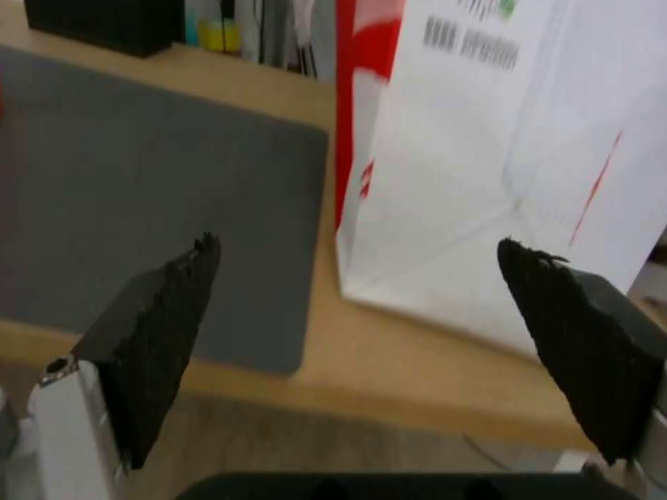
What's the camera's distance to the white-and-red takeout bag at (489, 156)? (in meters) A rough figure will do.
That's 0.23 meters.

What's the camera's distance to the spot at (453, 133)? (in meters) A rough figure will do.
That's 0.23 meters.

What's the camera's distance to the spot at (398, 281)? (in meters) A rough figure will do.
That's 0.27 meters.

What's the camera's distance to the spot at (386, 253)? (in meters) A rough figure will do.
That's 0.27 meters.

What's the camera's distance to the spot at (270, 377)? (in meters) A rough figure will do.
That's 0.23 meters.

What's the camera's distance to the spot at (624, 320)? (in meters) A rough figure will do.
That's 0.08 meters.

